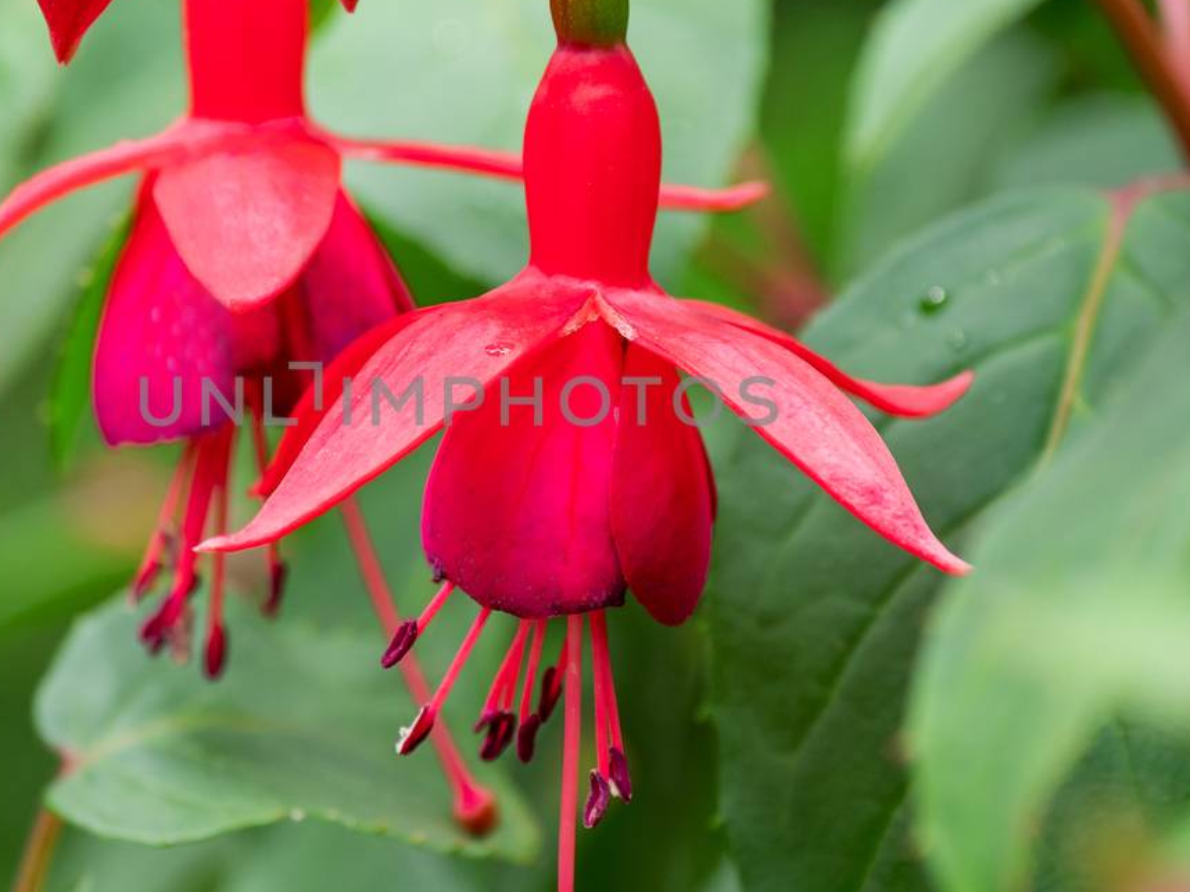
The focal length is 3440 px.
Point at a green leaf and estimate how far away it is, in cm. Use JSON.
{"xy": [875, 615], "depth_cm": 20.9}
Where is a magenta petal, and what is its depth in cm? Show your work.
Location: (405, 394)
Endpoints: (205, 545), (570, 283)
Size in pixels = √((570 - 205)² + (545 - 283)²) = 449 px
Real size ≈ 2.4 cm
Depth = focal length × real size / size in pixels = 3440 × 2.4 / 449 = 18.4 cm
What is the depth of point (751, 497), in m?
0.214
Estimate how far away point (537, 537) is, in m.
0.182
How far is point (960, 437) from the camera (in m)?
0.214
